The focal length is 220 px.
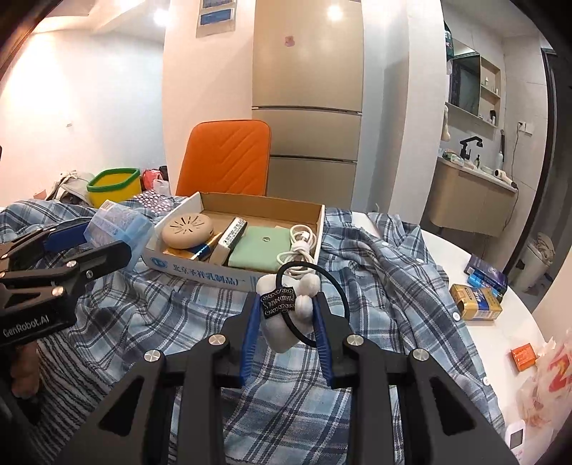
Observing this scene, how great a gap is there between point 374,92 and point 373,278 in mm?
1488

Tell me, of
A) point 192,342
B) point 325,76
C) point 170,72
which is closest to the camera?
point 192,342

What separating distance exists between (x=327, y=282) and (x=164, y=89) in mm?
1906

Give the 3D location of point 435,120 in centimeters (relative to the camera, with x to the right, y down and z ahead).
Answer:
(79.8, -64.3, 83.1)

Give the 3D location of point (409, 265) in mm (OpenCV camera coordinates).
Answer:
(166, 33, 261)

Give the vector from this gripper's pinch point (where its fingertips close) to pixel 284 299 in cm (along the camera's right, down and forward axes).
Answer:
(-0.2, -0.5, -1.4)

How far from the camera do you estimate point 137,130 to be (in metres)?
2.303

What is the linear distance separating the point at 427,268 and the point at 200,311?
0.289 meters

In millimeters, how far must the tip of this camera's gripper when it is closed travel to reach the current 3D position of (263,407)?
93

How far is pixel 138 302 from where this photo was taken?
0.728 feet

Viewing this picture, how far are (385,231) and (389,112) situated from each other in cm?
114.1

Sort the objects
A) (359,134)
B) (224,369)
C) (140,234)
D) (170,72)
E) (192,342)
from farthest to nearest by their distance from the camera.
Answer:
(170,72)
(359,134)
(192,342)
(140,234)
(224,369)

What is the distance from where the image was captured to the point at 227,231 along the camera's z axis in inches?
10.82

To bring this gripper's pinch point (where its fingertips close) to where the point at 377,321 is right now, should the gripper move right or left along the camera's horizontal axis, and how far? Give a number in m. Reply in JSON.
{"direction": "right", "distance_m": 0.096}

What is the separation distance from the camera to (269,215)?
1.284 ft

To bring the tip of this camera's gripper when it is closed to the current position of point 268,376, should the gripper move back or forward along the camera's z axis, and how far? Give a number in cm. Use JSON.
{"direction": "forward", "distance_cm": 3.1}

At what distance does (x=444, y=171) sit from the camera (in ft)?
3.249

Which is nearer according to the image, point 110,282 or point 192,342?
point 192,342

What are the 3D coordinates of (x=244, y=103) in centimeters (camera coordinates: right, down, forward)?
(-29.0, -97.1, 131.2)

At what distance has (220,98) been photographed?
1.297 meters

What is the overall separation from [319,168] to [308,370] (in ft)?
3.224

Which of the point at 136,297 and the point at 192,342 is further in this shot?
the point at 136,297

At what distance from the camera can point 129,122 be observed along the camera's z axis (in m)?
2.102

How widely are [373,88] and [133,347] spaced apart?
170.4cm

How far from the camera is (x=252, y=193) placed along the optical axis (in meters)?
0.626

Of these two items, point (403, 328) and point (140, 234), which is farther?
point (403, 328)

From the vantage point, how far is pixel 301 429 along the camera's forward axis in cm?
12.2
